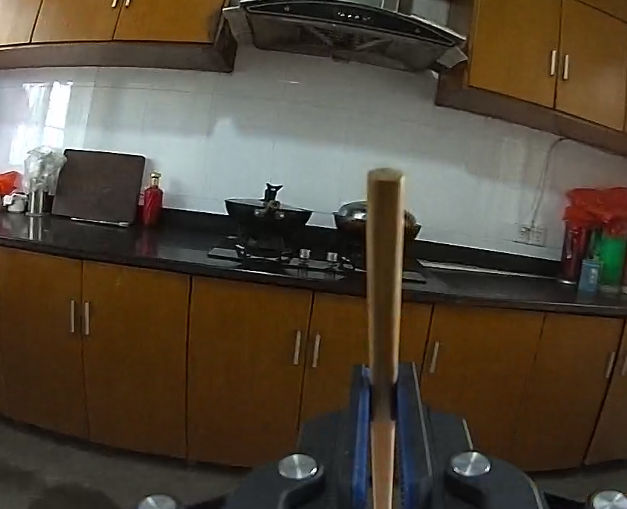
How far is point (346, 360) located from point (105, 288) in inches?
30.33

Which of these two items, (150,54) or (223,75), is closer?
(150,54)

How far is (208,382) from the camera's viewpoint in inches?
52.82

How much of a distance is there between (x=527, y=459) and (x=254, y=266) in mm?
1199

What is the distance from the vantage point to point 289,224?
1498 millimetres

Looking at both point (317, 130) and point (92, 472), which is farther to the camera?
point (317, 130)

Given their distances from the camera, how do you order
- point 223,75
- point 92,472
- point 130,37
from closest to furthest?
point 92,472 → point 130,37 → point 223,75

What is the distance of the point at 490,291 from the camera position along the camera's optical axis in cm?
140.9

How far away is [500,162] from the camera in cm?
182.4

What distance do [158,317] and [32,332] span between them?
487 millimetres

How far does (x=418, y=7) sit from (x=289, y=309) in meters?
1.382

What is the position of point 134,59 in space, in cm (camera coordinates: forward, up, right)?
(160.9, 76.8, -73.6)

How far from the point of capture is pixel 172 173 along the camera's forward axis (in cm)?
179.5

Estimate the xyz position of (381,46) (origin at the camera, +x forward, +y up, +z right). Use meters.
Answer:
(1.527, 0.759, 0.225)

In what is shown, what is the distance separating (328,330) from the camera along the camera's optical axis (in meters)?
1.331

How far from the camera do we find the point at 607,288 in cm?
163.3

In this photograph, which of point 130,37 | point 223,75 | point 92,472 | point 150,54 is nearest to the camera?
point 92,472

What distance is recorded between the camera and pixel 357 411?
9.3 centimetres

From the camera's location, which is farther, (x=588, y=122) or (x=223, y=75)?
(x=223, y=75)

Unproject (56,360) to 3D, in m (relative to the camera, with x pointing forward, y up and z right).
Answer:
(1.318, -0.340, -0.870)

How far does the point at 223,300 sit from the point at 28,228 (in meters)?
0.846

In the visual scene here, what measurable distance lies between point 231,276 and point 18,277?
74.7 centimetres

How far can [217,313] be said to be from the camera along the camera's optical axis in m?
1.313
